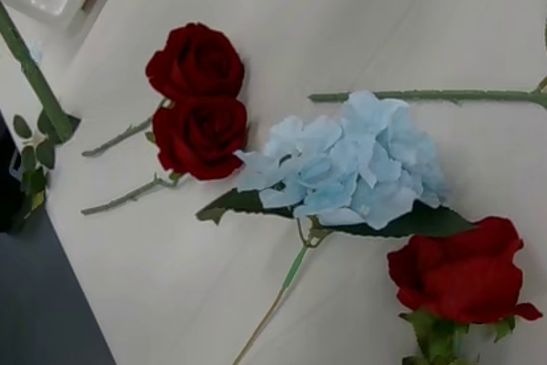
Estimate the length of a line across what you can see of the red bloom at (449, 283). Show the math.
True span: about 7.0 cm
Endpoints: (398, 297), (516, 267)
Span in the image = sqrt((516 - 398)^2 + (297 - 267)^2) = 122 px
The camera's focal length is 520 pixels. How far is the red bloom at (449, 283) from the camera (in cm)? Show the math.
Distance = focal length * true span / span in the image = 520 * 7.0 / 122 = 29.8 cm
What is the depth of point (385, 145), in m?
0.325
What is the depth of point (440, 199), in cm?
37.1
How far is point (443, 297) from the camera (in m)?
0.303
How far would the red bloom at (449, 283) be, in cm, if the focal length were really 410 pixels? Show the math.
Distance = focal length * true span / span in the image = 410 * 7.0 / 122 = 23.5 cm
